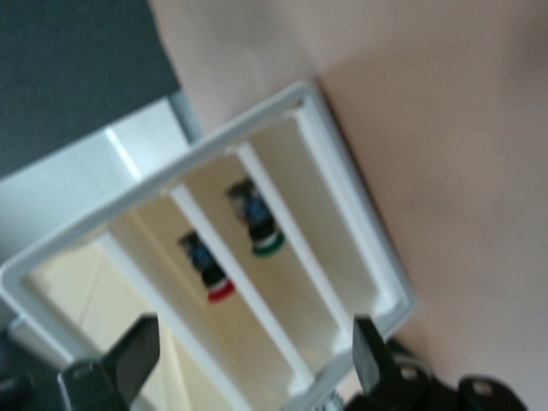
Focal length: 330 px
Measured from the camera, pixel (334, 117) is 31.8 cm away.
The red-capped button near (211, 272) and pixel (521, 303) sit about 27.4 cm from each other.
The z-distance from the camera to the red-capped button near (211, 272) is 35.0 cm.
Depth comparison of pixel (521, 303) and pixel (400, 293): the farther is pixel (400, 293).
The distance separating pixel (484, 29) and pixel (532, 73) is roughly 3.3 cm.
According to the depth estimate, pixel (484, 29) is 16.9 cm from the camera.
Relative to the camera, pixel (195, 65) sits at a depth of 54.7 cm.
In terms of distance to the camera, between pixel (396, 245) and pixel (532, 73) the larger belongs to pixel (396, 245).
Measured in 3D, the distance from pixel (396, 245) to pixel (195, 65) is 42.7 cm.
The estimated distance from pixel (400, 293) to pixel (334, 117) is 21.3 cm.
